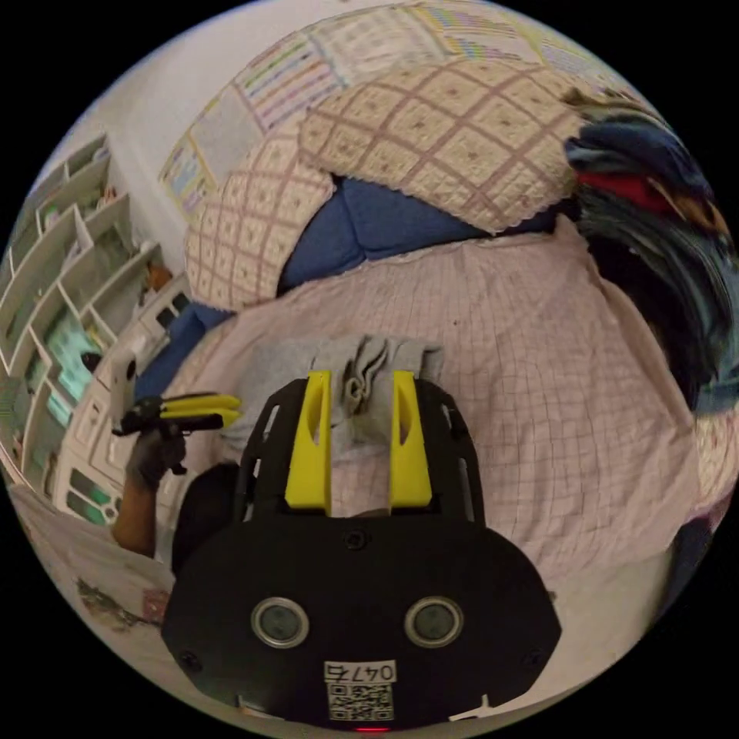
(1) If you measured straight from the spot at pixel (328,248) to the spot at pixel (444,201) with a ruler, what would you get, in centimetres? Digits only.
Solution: 43.5
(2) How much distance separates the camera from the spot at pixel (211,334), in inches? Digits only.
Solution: 43.2
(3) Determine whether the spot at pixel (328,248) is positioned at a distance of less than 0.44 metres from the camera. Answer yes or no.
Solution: no
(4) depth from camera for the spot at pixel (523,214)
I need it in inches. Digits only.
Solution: 16.3
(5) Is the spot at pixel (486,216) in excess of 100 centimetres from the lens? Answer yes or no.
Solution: no
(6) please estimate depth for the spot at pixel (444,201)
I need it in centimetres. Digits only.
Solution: 46.8
